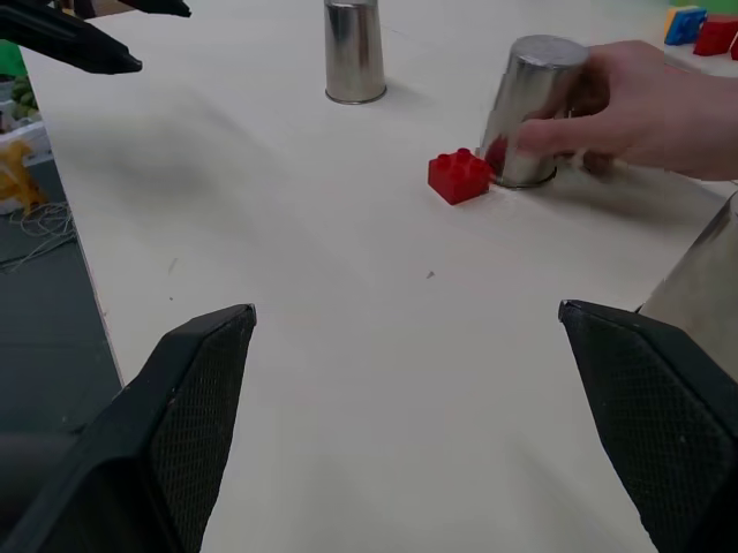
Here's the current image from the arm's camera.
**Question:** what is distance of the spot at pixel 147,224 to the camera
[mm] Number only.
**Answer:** 293

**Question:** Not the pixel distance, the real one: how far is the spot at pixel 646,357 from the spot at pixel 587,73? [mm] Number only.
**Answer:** 252

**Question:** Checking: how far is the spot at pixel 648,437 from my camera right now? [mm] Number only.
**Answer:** 71

